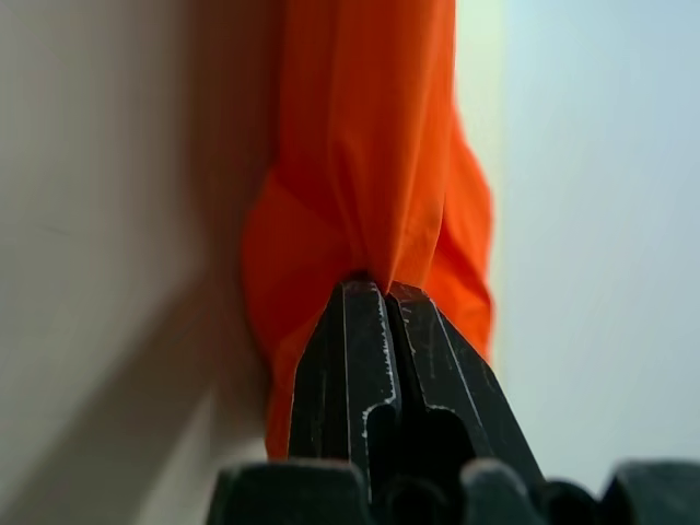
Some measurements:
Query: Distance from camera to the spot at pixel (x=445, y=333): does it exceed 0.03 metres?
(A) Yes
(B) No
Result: (A)
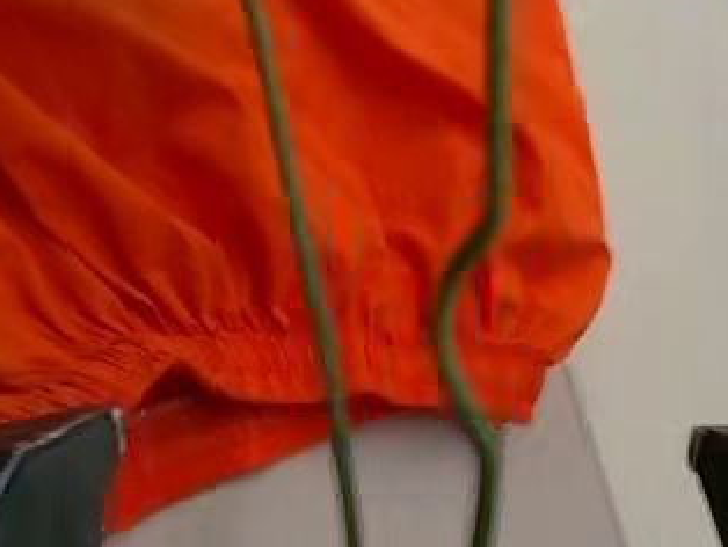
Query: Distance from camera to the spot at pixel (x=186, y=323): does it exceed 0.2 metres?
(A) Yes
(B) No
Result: (A)
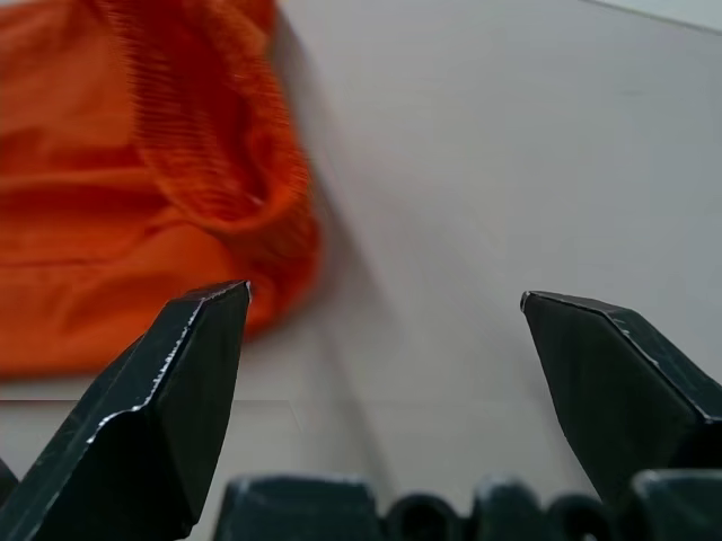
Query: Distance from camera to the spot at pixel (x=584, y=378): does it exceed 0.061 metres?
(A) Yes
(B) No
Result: (A)
